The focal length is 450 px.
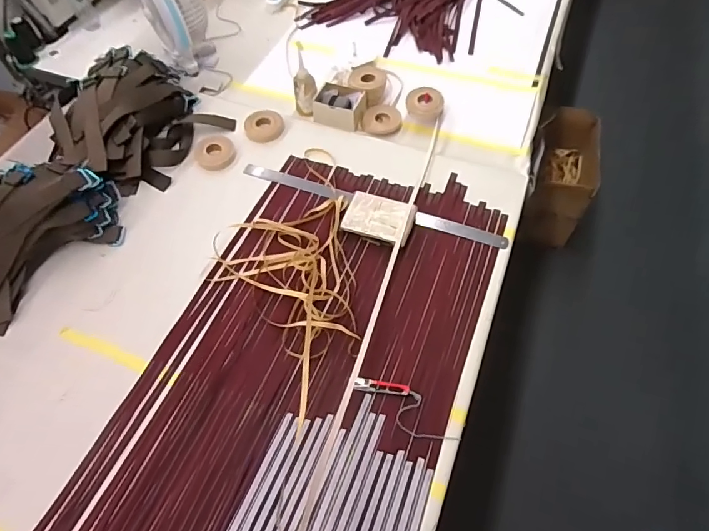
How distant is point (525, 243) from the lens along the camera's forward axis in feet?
5.696

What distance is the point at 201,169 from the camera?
110.0 cm

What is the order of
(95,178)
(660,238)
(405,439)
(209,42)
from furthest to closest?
(660,238), (209,42), (95,178), (405,439)

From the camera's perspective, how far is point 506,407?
1.572 meters

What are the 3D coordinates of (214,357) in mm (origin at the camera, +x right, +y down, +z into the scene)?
(-266, 174, 851)

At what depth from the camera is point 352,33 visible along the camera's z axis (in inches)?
55.82

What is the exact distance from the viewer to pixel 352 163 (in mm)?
1094

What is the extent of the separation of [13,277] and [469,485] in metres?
1.425

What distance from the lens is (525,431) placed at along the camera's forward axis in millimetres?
1500

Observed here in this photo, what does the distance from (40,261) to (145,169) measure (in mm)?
303

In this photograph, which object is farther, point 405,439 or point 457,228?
point 457,228

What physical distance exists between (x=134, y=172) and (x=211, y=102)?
1.000 feet

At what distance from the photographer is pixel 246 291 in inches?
36.08

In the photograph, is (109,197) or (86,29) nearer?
(109,197)

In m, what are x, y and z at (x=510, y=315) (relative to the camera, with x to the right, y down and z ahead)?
(0.590, 0.188, 1.700)

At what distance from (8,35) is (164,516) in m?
1.478

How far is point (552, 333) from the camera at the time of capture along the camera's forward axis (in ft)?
5.395

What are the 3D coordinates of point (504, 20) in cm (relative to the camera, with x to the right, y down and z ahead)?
(48.3, -78.8, 144.3)

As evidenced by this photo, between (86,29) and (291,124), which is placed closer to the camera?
(291,124)

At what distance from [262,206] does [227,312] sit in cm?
27.6

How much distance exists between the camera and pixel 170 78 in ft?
3.918

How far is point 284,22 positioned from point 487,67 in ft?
2.176

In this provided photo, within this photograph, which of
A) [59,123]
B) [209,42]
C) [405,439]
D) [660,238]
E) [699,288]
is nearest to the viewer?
[405,439]
